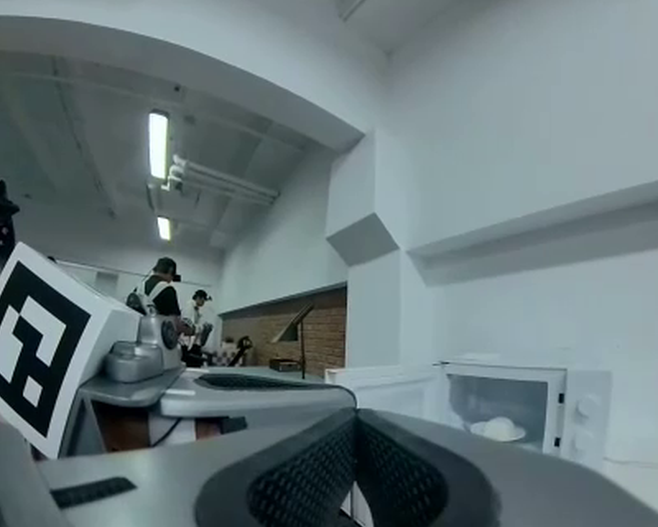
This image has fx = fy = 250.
Q: depth of the spot at pixel <433, 321>
A: 107.5 cm
Q: How far back from the lens is the spot at pixel <357, 122>?
A: 129.4 cm
Q: Which one is more in the foreground, the spot at pixel <431, 264> or the spot at pixel <584, 203>?
A: the spot at pixel <584, 203>
